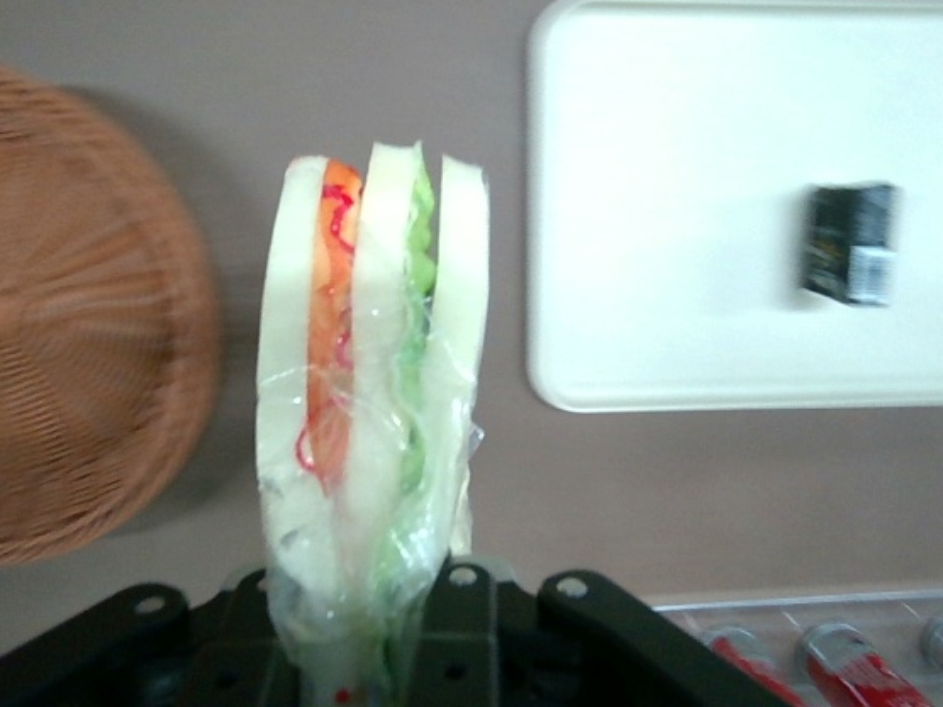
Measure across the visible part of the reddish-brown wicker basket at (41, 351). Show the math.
Physical size ≈ 26.1 cm
Opposite edges: (70, 95), (70, 550)
Size in the image = 550 − 95 = 455 px
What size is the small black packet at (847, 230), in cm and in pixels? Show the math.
Physical size ≈ 7.1 cm
Opposite edges: (842, 303), (851, 186)
Size in the image = √((851 − 842)² + (303 − 186)²) = 117 px
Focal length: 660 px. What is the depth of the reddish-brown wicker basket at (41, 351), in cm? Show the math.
Distance from the camera = focal length × physical size ÷ size in the image = 660 × 26.1 ÷ 455 = 37.9 cm
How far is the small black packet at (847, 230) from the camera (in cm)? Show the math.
Distance from the camera = focal length × physical size ÷ size in the image = 660 × 7.1 ÷ 117 = 40.1 cm
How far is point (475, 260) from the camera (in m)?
0.122
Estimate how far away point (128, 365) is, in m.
0.414
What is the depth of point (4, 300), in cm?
40.9
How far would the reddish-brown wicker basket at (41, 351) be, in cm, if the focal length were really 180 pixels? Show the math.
Distance from the camera = focal length × physical size ÷ size in the image = 180 × 26.1 ÷ 455 = 10.3 cm
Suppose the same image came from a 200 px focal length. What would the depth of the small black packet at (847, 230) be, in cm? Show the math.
Distance from the camera = focal length × physical size ÷ size in the image = 200 × 7.1 ÷ 117 = 12.1 cm
